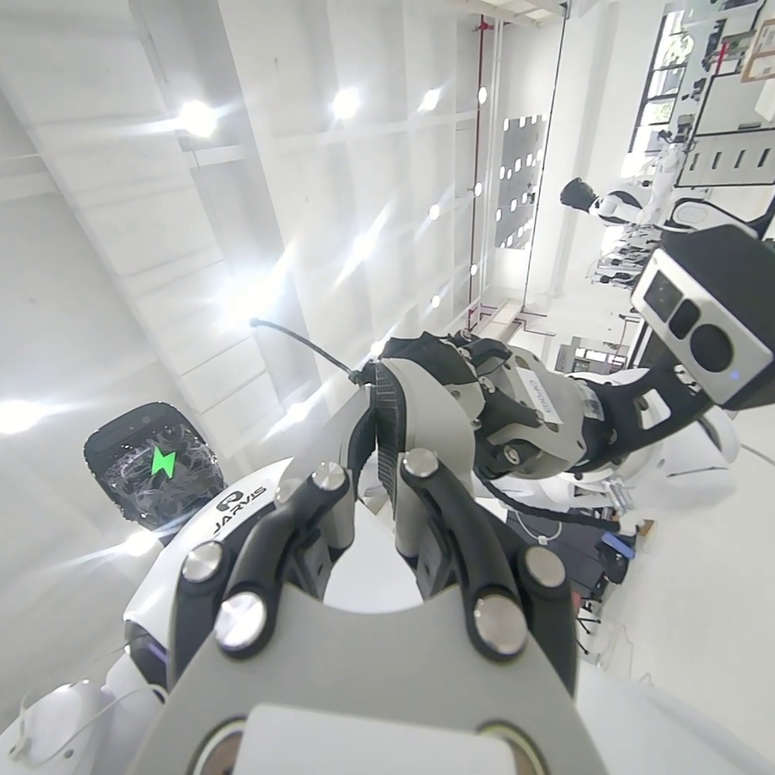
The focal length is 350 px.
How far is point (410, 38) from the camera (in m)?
5.32
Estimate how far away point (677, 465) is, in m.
0.23
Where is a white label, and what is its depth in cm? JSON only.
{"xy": [300, 759], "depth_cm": 4.4}
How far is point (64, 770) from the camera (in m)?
0.28
